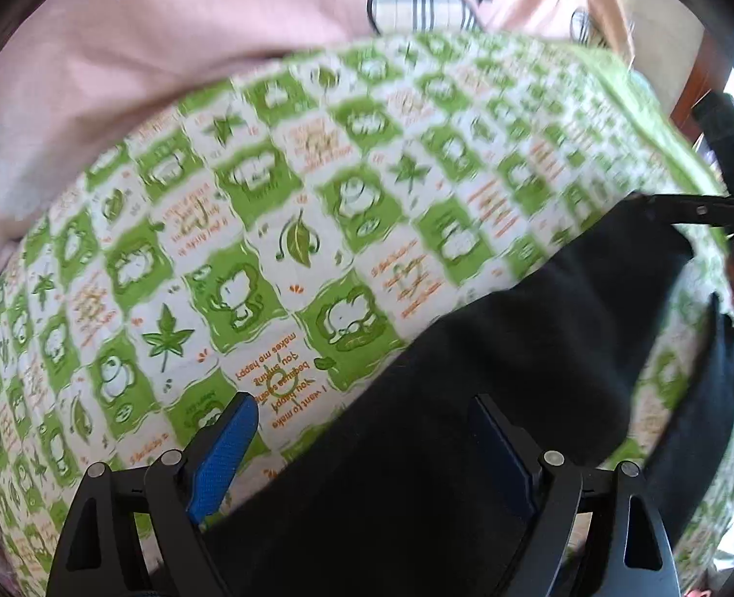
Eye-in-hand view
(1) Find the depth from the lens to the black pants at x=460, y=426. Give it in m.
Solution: 0.119m
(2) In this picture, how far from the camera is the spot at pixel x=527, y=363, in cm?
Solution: 12.4cm
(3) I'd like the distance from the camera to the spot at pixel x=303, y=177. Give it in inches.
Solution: 6.0in
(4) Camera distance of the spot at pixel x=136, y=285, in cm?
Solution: 12.1cm
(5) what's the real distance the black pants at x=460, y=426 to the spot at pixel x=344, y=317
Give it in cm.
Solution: 7.4cm
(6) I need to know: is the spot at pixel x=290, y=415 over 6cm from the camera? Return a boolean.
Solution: true
